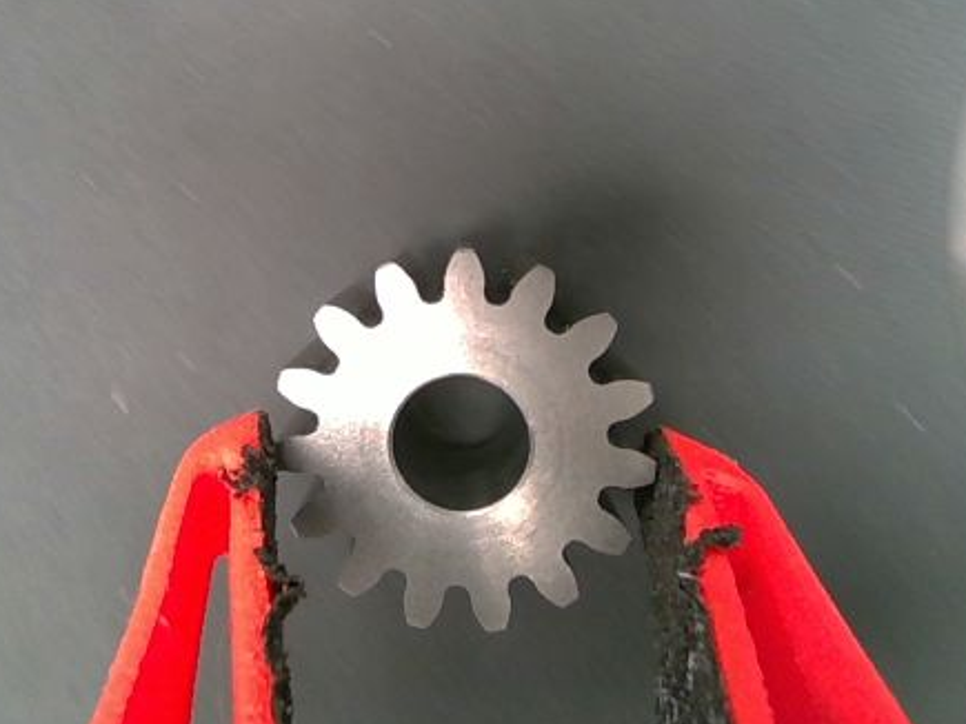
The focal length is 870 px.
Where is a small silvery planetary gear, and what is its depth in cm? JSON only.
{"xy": [500, 345], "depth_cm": 9.9}
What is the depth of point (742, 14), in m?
0.115
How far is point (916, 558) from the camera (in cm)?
11.8
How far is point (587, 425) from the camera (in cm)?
9.7
